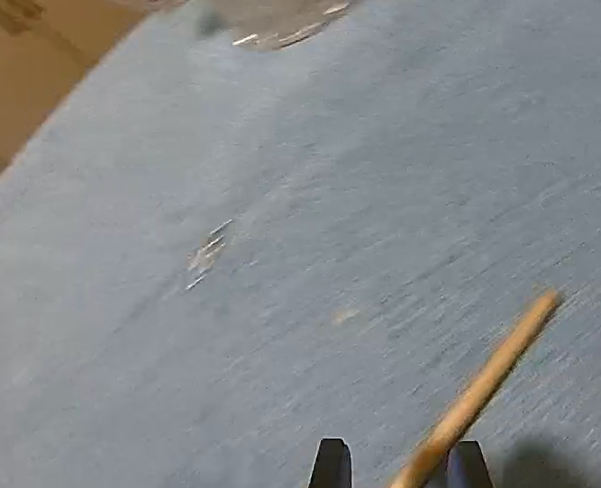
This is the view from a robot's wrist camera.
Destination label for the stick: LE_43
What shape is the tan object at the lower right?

It is long, thin and straight, like a rod.

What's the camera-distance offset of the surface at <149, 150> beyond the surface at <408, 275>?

4.2 inches.

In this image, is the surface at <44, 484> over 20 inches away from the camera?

Nope.

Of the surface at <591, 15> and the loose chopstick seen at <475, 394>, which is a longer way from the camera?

The surface at <591, 15>.

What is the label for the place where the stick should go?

LE_43

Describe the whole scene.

A blurry view looks onto a pale blue-grey surface, with a tan wooden-looking stick at the lower right near two dark gripper tips. A small shiny, clear-looking item lies left of the centre, and part of a larger translucent object shows at the top. A brown area fills the upper left corner.

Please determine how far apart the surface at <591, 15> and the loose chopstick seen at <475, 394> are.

5.7 inches.

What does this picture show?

It shows a blurred close view of a blue-grey surface with a wooden-looking stick beside the dark tips of a gripper.

